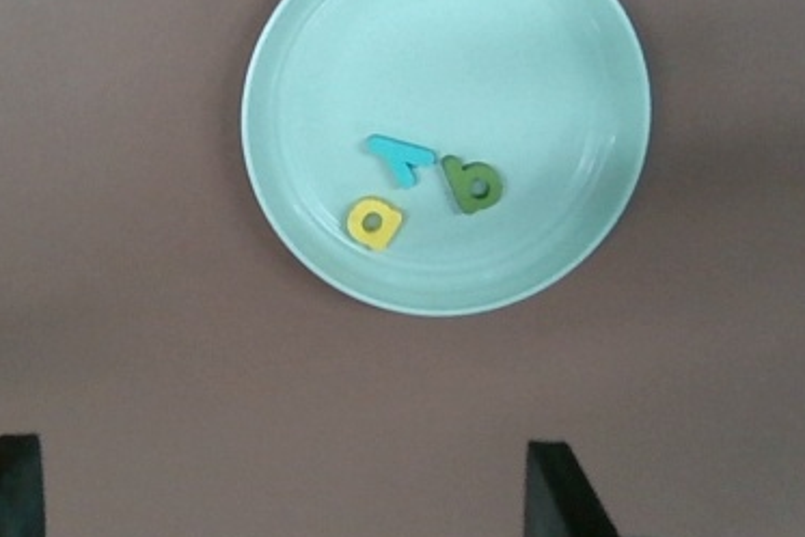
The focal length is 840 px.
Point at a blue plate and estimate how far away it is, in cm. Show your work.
Position in the image: (458, 35)
Edge pixels: (242, 115), (648, 115)
Apparent size = 648 − 242 = 406 px
Real size ≈ 19.7 cm
Depth = focal length × real size / apparent size = 840 × 19.7 / 406 = 40.8 cm
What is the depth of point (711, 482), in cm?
48.1
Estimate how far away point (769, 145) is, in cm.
43.4
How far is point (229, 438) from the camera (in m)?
0.475
